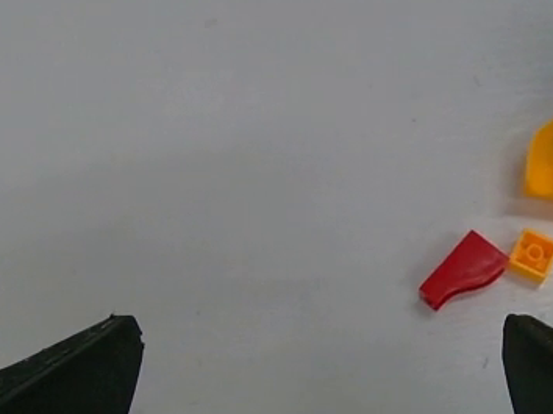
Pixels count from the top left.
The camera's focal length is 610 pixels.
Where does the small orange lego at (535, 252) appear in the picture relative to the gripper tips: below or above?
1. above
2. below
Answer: 1. above
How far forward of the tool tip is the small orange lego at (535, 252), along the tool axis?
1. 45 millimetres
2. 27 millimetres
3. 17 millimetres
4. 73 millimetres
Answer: 4. 73 millimetres
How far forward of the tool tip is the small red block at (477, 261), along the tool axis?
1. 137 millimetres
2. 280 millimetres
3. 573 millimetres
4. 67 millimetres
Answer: 4. 67 millimetres
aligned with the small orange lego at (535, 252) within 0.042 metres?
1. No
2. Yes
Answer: 1. No
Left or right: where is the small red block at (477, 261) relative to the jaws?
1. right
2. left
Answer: 1. right
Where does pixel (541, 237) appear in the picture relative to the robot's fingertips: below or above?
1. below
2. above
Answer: 2. above
